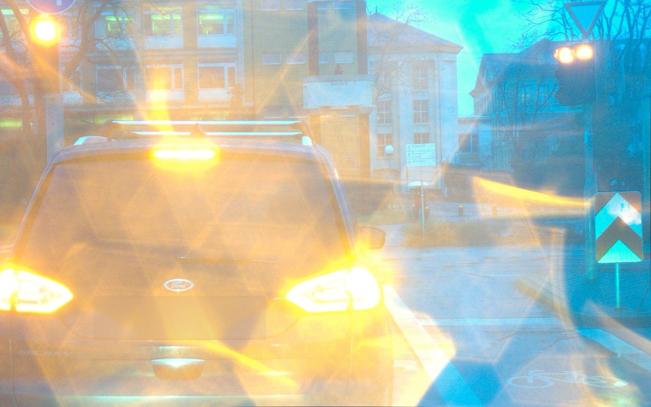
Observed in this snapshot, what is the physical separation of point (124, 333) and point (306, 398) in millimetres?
783

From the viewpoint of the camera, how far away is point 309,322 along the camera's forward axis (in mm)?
4743

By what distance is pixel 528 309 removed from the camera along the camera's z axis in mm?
12517

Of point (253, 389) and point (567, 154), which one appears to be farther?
point (567, 154)

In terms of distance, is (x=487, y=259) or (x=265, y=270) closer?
(x=265, y=270)

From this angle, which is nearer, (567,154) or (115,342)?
(115,342)

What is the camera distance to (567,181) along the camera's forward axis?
12.5 m

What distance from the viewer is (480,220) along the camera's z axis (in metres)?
12.7

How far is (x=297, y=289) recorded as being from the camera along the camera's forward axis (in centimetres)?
476

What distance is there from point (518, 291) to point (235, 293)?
830cm

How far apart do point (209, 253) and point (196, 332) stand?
32 centimetres

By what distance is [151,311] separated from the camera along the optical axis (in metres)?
4.72

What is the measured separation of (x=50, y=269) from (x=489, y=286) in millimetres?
8410

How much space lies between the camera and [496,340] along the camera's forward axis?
12501 mm

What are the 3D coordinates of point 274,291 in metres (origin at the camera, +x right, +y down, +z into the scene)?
(-0.20, 0.38, 4.75)

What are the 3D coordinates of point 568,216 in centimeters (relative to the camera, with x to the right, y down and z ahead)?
(264, 18, 1253)

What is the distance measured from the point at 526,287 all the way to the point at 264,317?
8.23 m

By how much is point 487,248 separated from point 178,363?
839 cm

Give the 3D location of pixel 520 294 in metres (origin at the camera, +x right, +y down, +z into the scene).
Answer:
(2.13, 1.02, 12.55)

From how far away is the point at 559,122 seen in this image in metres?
12.5

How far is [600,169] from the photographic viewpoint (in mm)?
12467
